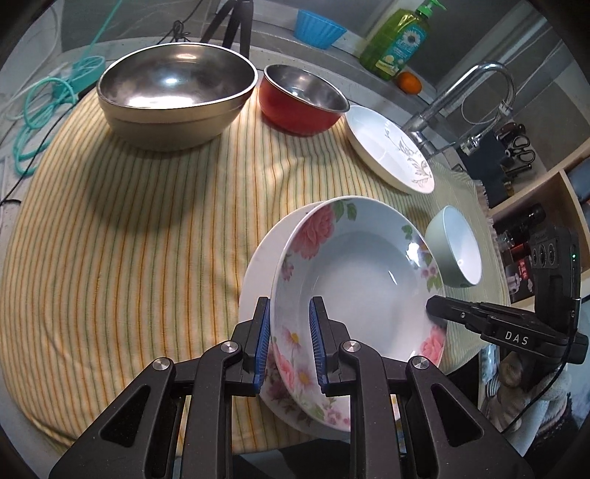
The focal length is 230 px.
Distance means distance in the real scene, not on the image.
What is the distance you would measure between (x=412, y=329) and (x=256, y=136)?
0.742 feet

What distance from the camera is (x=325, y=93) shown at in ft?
0.750

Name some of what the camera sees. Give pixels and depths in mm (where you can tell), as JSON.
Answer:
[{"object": "striped cloth", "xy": [129, 235], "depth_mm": 127}, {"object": "floral plate", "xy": [353, 265], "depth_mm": 163}, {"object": "soap bottle", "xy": [400, 39]}, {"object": "steel bowl", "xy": [177, 100], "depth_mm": 162}]

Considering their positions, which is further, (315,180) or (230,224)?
(315,180)

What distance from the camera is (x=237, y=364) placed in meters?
0.072

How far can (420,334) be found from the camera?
6.17 inches

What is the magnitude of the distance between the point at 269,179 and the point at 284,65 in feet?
0.508

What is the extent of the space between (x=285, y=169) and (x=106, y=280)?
17.0cm

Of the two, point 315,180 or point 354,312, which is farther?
point 315,180

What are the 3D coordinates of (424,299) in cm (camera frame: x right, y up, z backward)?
(11.3, -4.6, -16.5)

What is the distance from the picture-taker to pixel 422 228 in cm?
26.4

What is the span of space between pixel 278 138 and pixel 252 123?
33 mm

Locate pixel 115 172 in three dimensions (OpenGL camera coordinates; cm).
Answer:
(-14.2, 5.8, -13.5)

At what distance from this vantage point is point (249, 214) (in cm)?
16.7

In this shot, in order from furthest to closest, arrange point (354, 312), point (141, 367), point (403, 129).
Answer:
point (403, 129) > point (354, 312) > point (141, 367)

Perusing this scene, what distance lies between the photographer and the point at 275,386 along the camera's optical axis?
0.111 meters

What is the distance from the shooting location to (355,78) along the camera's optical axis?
358mm

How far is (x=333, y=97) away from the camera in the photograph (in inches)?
8.87
